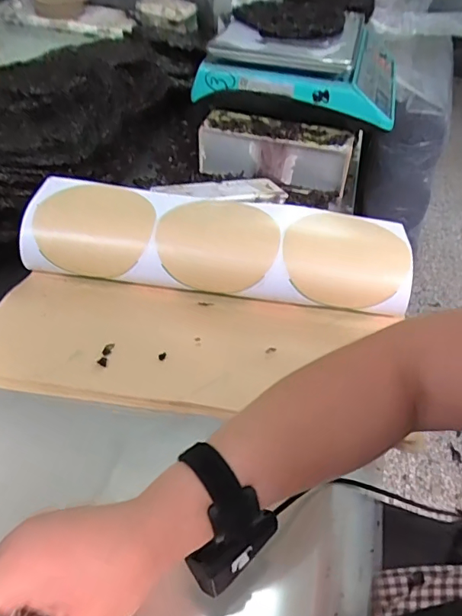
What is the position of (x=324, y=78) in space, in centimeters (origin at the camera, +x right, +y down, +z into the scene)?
(14.5, -35.5, 74.3)

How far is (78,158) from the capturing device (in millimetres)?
681

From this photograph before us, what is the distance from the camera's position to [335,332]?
582 millimetres

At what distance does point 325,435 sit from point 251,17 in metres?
0.758

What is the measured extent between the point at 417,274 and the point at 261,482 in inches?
56.49

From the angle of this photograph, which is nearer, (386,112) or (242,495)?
(242,495)

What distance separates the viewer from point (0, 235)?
612 millimetres

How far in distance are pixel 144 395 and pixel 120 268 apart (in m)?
0.194

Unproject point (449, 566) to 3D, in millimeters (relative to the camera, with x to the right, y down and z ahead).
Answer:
(183, 216, 401)

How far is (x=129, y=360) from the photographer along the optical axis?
1.738 feet

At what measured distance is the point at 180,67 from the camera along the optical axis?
111.6 cm

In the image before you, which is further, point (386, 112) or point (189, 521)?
point (386, 112)

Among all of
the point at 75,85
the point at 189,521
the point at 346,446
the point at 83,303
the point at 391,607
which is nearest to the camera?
the point at 189,521

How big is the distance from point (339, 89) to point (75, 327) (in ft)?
1.783

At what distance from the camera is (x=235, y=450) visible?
336 millimetres

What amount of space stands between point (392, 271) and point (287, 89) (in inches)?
14.34

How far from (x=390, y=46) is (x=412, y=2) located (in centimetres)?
12.2

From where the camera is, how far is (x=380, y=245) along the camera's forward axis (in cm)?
61.1

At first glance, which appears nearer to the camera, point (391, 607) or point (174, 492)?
point (174, 492)

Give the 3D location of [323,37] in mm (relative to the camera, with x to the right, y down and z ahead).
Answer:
(153, -448, 795)

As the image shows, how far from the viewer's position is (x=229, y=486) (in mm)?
319

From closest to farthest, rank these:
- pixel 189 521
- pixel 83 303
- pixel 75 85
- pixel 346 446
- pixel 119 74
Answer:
pixel 189 521 → pixel 346 446 → pixel 83 303 → pixel 75 85 → pixel 119 74

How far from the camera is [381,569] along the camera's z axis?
16.56 inches
